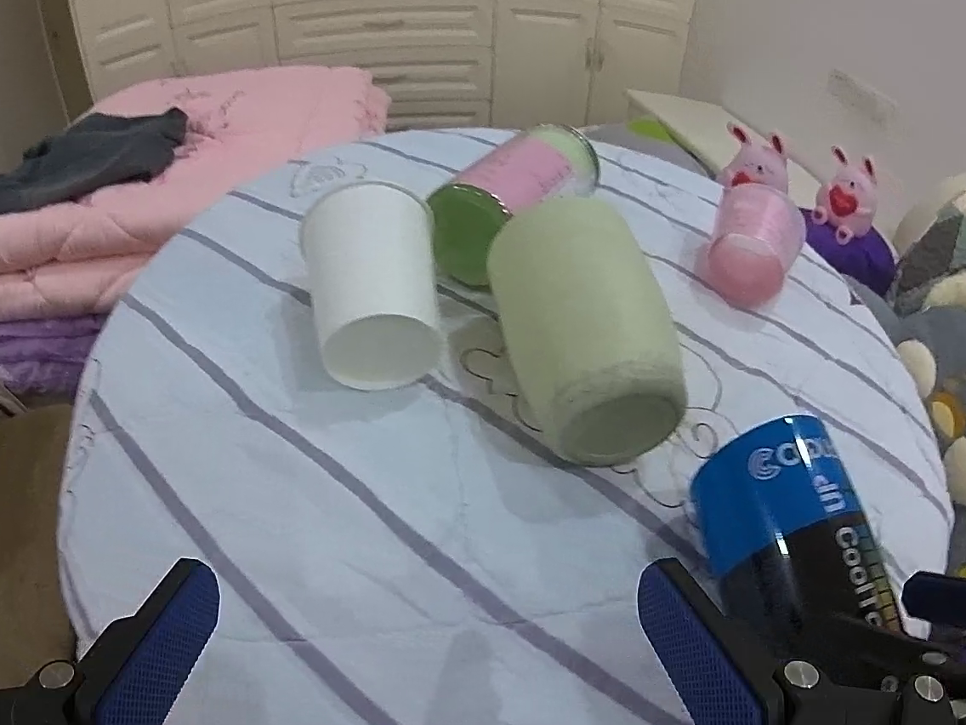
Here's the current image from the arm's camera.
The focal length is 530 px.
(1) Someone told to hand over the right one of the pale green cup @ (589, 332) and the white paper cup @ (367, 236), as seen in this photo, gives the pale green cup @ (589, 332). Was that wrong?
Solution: no
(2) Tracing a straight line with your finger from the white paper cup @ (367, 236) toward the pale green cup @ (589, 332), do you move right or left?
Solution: right
